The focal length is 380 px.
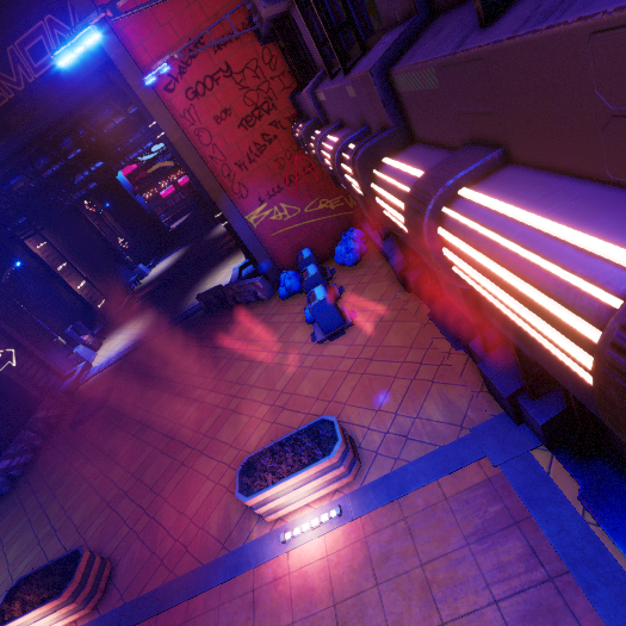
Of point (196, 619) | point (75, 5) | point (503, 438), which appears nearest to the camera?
point (503, 438)

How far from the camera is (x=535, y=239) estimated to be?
66.4 inches

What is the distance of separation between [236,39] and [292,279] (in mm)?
7414

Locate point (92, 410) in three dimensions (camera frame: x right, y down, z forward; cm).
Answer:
(-912, 406, 1571)

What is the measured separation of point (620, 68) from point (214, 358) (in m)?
13.4

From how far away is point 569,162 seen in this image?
1.85 m

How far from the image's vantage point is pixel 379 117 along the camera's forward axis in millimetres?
3926

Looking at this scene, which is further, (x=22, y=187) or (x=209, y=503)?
(x=22, y=187)

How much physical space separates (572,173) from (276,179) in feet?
40.8

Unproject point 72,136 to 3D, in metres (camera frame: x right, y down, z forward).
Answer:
(-10.54, -7.70, 16.95)

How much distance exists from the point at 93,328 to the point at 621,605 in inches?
1109

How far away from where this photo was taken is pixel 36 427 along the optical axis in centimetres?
1635

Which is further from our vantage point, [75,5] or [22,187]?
[22,187]

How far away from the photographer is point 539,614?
421 centimetres

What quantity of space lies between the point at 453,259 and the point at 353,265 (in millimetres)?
11043

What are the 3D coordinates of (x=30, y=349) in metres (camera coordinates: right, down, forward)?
(-14.62, 1.93, 19.76)

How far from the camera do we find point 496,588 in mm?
4585

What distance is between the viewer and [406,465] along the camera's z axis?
6.47 meters

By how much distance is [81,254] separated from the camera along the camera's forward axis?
94.3ft

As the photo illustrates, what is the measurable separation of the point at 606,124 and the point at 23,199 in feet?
73.9

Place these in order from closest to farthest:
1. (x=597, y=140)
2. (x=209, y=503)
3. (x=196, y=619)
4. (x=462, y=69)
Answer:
(x=597, y=140)
(x=462, y=69)
(x=196, y=619)
(x=209, y=503)

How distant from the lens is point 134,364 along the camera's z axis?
17.7 m

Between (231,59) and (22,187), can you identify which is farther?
(22,187)
